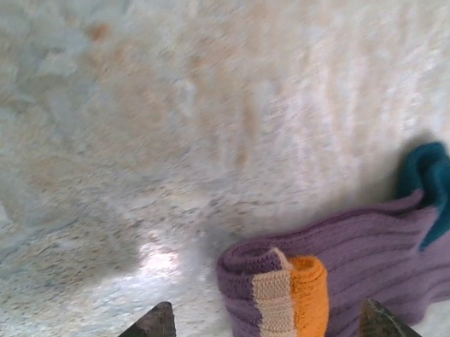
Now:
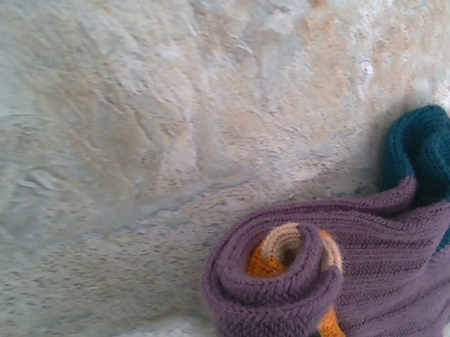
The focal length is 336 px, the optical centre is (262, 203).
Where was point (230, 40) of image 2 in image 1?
[3, 94]
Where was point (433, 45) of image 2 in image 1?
[264, 45]
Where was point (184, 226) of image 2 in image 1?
[16, 275]
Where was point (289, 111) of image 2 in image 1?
[101, 147]
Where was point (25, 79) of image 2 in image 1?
out of view
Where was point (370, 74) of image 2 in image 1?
[191, 90]
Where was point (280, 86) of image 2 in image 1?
[82, 126]
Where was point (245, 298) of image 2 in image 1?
on the gripper
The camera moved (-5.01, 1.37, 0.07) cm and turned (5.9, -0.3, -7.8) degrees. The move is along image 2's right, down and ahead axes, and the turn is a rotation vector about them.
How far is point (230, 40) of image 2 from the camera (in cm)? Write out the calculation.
Same point in image 1: (3, 94)
Lens distortion: too large to triangulate
Depth ~ 8.1 cm
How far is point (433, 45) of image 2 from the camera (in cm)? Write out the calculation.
Same point in image 1: (264, 45)
Lens distortion: small
Without the rotation = (264, 45) rotated by (-5.9, 0.3, 7.8) degrees = (284, 87)
Parallax in x = 284 - 433 = -149 px
Pixels from centre = 284 - 262 = 22 px
Depth = (focal length * move right - pixels from centre * move ahead) / parallax = (336 * (-5.01) - 22 * 0.07) / (-149) = (-1683.36 - 1.54) / (-149) = -1684.9 / (-149) = 11.3 cm
